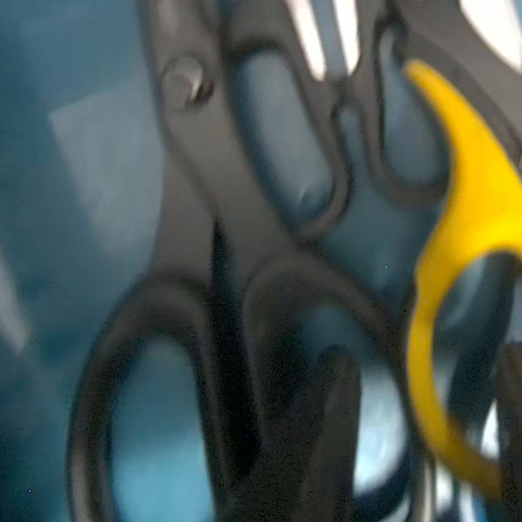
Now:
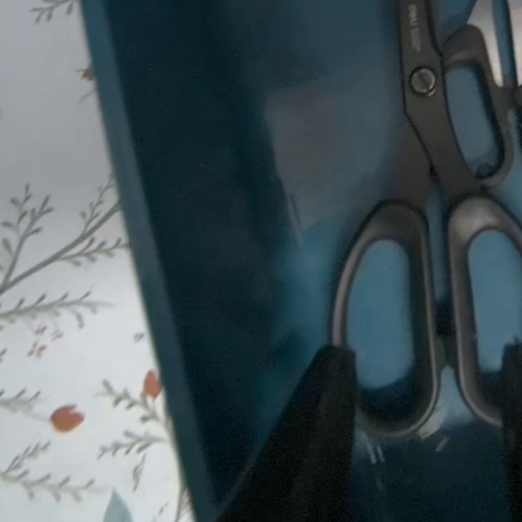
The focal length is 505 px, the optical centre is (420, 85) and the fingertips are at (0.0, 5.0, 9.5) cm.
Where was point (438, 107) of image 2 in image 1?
[219, 120]
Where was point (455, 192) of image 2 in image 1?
[254, 255]
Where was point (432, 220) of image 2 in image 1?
[222, 305]
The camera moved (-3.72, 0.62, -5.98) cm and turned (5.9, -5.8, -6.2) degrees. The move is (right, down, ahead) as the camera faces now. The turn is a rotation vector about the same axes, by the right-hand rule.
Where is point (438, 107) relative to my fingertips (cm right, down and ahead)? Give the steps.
Same point in image 1: (219, 120)
Lens distortion: small
Without the rotation = (219, 120) rotated by (-5.9, 5.8, 6.2) degrees = (269, 152)
Parallax in x = 269 - 438 = -169 px
Pixels from centre = 269 - 420 = -151 px
Depth = (focal length · move right - pixels from centre · move ahead) / parallax = (505 · (-3.72) - (-151) · (-5.98)) / (-169) = (-1878.6 - 902.98) / (-169) = -2781.58 / (-169) = 16.5 cm
Right of the camera = (x - centre x) · depth / focal length = (438 - 420) · 16.5 / 505 = 0.6 cm
Down from the camera = (y - centre y) · depth / focal length = (107 - 85) · 16.5 / 505 = 0.7 cm
Offset = (right, down, depth) - fingertips = (0.6, 0.7, 16.5) - (0.0, 5.0, 9.5) = (0.6, -4.3, 7.0) cm
Between the fingers? no
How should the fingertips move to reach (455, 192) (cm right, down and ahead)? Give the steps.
Same point in image 1: (254, 255)
Lens distortion: small
Without the rotation = (254, 255) rotated by (-5.9, 5.8, 6.2) degrees = (284, 292)
Parallax in x = 284 - 455 = -171 px
Pixels from centre = 284 - 420 = -136 px
Depth = (focal length · move right - pixels from centre · move ahead) / parallax = (505 · (-3.72) - (-136) · (-5.98)) / (-171) = (-1878.6 - 813.28) / (-171) = -2691.88 / (-171) = 15.7 cm
Right of the camera ≈ 1.1 cm
Down from the camera ≈ 3.1 cm
Offset = (right, down, depth) - fingertips = (1.1, 3.1, 15.7) - (0.0, 5.0, 9.5) = (1.1, -1.9, 6.2) cm
Between the fingers? no
